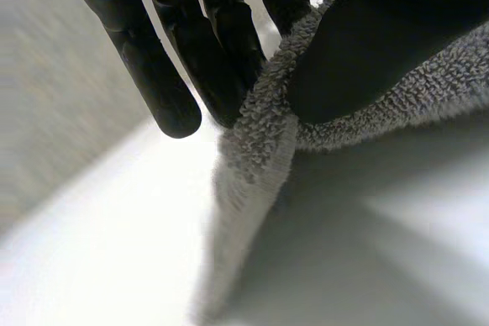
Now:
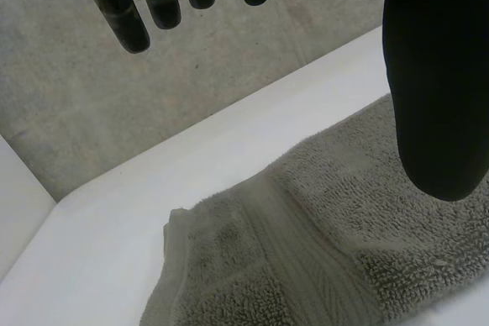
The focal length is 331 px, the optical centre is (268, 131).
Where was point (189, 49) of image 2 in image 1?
[97, 60]
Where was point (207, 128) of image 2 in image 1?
[135, 141]
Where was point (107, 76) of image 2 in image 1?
[5, 106]
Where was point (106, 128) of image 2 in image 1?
[18, 164]
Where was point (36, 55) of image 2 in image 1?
out of view
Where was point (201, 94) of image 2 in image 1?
[122, 106]
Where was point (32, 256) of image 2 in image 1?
out of view
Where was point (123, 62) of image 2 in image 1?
[21, 87]
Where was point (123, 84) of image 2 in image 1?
[26, 112]
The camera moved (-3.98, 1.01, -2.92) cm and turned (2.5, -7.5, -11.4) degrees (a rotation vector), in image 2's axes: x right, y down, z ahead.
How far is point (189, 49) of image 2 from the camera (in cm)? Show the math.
Match in image 1: (97, 60)
Lens distortion: small
Without the rotation = (97, 60) rotated by (-2.5, 7.5, 11.4) degrees = (164, 52)
Disparity in x = 164 - 189 = -25 px
Pixels from centre = 164 - 268 = -104 px
Depth = (focal length * move right - pixels from centre * move ahead) / disparity = (331 * (-3.98) - (-104) * (-2.92)) / (-25) = (-1317.38 - 303.68) / (-25) = -1621.06 / (-25) = 64.8 cm
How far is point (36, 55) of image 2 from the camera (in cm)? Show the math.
Match in image 1: out of view, so can't triangulate
Depth by eye ~ 56.7 cm
